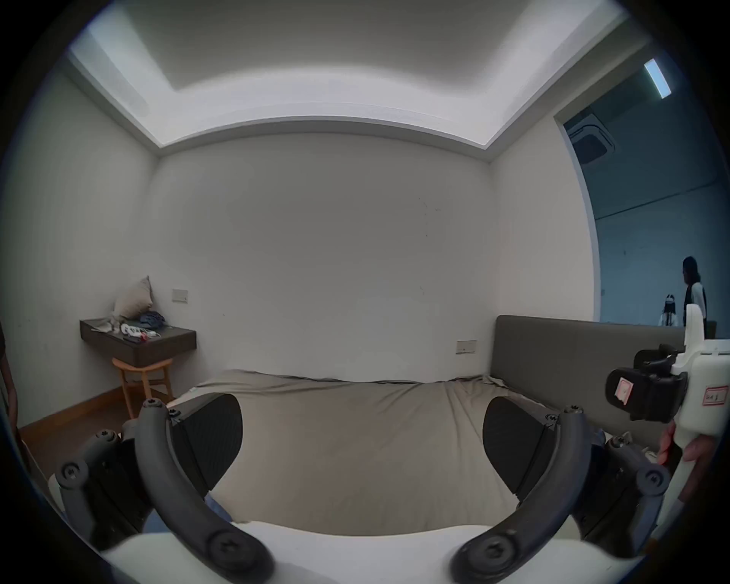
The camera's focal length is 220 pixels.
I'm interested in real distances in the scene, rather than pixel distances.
the point at x=464, y=319 → the point at x=259, y=345 length	4.8ft
the point at x=311, y=470 → the point at x=296, y=319 length	3.1ft
the point at x=404, y=305 → the point at x=461, y=194 length	3.3ft
the point at x=404, y=305 depth value	4.7ft
depth at the point at x=324, y=214	4.5ft
distance camera to the point at x=259, y=345	4.3ft
the point at x=311, y=470/the point at x=464, y=319 farther from lens	the point at x=464, y=319
